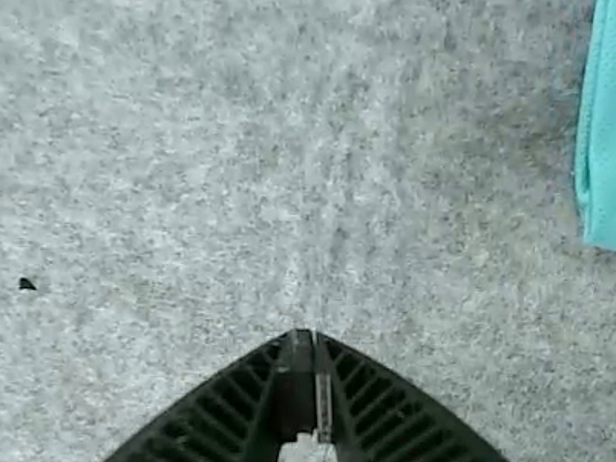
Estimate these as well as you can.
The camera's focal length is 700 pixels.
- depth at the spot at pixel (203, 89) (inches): 7
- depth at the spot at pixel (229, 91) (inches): 7
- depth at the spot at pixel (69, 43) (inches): 7
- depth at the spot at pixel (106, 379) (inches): 8
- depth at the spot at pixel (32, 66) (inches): 7
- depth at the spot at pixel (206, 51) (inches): 7
